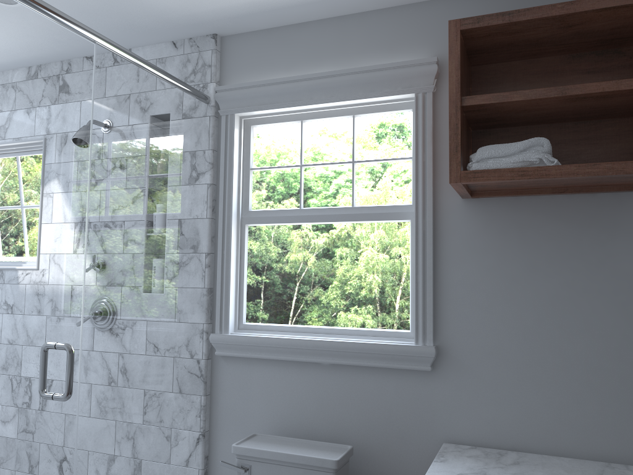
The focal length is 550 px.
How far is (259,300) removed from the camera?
14779 mm

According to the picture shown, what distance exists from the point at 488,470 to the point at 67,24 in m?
2.02

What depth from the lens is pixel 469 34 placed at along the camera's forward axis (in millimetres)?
1898

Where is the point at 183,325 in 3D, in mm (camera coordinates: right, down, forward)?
(-1233, 815, 5074)

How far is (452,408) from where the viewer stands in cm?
212

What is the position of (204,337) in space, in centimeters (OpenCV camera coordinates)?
(-51, 46, 251)

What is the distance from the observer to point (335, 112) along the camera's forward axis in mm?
2474

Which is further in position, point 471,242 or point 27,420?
point 27,420

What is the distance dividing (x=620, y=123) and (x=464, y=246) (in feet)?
2.30

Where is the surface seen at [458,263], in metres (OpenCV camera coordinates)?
(0.56, 0.10, 2.15)

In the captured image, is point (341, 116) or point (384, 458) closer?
point (384, 458)

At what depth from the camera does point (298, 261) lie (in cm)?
1498

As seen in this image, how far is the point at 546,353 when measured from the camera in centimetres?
201

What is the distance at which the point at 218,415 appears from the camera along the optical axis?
2494 millimetres

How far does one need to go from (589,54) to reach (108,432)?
4032mm

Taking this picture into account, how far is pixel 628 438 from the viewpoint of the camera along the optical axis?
74.6 inches

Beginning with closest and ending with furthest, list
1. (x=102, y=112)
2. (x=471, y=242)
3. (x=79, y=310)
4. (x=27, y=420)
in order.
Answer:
(x=471, y=242) < (x=27, y=420) < (x=79, y=310) < (x=102, y=112)

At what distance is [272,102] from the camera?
249 centimetres

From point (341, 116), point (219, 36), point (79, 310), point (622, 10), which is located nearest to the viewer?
point (622, 10)

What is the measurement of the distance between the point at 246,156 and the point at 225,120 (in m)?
0.19

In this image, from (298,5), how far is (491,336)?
157 centimetres

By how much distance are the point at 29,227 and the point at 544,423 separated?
468cm
